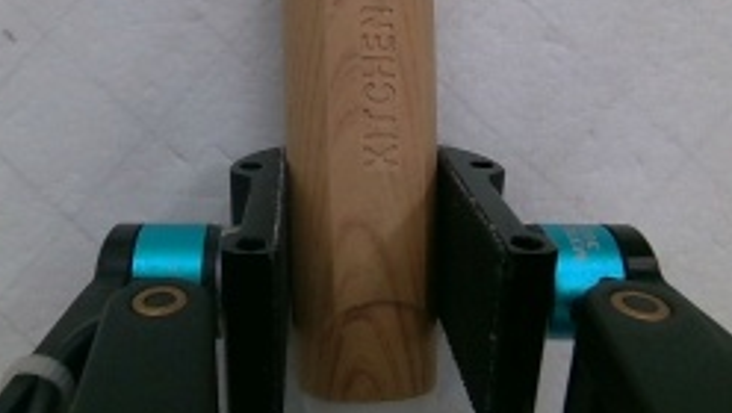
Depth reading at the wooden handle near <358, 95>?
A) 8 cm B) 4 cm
A) 8 cm
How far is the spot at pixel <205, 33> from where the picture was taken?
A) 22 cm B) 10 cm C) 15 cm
B) 10 cm
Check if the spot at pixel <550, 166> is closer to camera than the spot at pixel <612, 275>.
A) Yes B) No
B) No
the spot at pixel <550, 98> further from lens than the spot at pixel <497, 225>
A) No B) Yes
B) Yes
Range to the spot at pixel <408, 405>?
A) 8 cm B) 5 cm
A) 8 cm
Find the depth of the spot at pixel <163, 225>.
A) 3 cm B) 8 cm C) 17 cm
B) 8 cm
